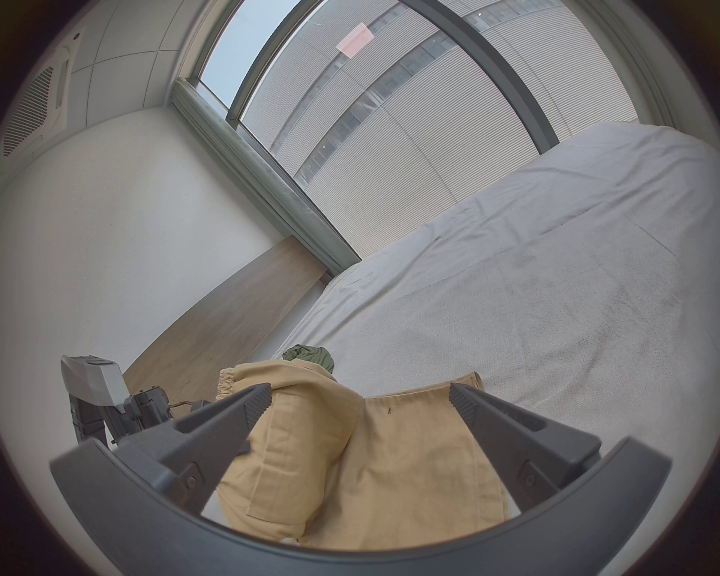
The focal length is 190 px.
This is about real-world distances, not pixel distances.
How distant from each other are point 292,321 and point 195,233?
0.85 meters

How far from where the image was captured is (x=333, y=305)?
3.037ft

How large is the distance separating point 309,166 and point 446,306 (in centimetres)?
134.6

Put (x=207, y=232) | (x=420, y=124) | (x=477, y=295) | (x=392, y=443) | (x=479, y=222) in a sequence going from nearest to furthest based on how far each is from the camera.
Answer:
(x=392, y=443), (x=477, y=295), (x=479, y=222), (x=420, y=124), (x=207, y=232)

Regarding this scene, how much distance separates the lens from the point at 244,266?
1.09 meters

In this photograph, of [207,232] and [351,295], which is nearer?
[351,295]

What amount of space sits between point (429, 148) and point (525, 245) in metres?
0.90

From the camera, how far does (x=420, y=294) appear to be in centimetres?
46.7

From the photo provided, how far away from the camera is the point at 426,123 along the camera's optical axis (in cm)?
82.1

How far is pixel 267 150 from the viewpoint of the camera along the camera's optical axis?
1241 mm

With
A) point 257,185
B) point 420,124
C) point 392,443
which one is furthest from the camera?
point 257,185

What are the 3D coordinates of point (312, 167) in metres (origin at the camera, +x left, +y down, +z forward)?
(0.329, -0.852, 1.216)

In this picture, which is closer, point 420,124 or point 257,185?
point 420,124

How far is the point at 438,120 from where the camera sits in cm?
78.7

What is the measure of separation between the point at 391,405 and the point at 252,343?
3.030 feet

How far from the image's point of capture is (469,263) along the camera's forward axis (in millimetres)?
412

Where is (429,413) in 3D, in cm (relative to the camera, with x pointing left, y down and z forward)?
(-8.7, 15.3, 20.6)

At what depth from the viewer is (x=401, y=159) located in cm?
98.4

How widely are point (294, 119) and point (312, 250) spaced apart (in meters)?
0.96

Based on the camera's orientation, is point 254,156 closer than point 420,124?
No

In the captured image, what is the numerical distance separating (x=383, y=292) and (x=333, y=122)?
3.747 ft

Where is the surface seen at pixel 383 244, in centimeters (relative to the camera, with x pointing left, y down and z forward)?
(-16.5, -30.6, 132.5)

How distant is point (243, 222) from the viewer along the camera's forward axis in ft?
4.09
